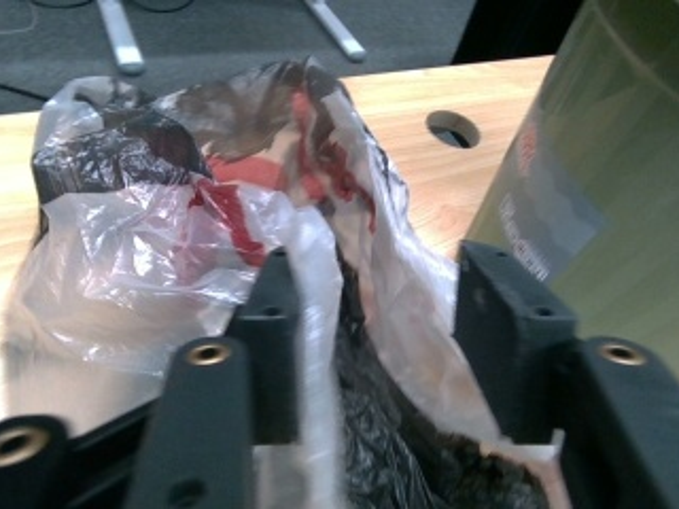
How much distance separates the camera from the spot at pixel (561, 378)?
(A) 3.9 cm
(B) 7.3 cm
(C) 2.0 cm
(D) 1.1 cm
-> B
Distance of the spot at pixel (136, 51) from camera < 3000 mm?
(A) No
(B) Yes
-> B
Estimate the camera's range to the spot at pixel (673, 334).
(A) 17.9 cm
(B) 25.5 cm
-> A
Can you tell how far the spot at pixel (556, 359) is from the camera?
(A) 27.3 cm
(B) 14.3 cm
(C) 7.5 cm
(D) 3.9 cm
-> C
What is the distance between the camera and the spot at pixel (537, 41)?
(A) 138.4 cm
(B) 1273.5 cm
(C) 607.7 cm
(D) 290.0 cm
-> A
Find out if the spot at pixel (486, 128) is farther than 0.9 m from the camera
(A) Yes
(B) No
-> B
